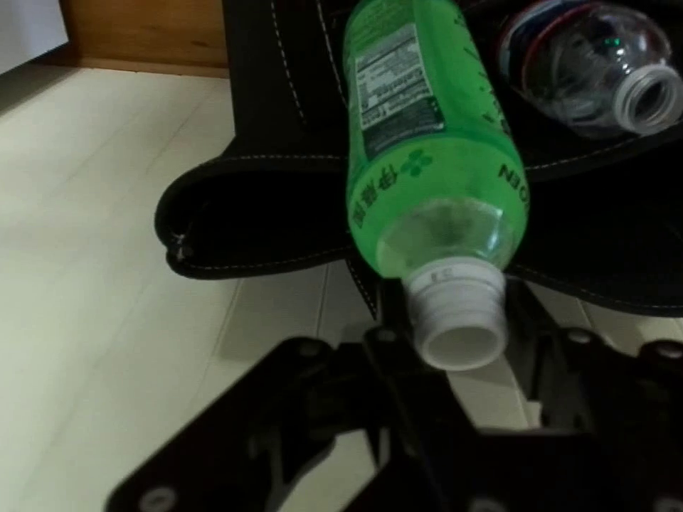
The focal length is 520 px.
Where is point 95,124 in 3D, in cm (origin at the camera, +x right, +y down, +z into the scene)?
(-37.9, -20.4, 81.7)

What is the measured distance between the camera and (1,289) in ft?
1.638

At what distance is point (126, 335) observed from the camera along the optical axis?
1.503ft

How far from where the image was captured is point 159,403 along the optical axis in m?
0.401

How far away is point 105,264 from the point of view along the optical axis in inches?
21.18

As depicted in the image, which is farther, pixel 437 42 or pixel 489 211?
pixel 437 42

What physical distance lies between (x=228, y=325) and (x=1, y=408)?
0.177m

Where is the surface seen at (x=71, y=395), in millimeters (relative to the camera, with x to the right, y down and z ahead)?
(-206, 107, 405)

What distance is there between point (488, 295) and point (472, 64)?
0.348 feet

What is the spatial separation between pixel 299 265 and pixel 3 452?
0.820ft

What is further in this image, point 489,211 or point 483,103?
point 483,103

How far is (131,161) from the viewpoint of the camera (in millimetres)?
722

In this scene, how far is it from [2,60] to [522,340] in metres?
0.934

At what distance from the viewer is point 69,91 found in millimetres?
924

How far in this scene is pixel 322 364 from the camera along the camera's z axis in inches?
4.53

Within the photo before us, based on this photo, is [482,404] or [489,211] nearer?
[489,211]

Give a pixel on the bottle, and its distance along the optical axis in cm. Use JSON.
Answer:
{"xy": [440, 163], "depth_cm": 16.7}

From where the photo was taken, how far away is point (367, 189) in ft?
0.583
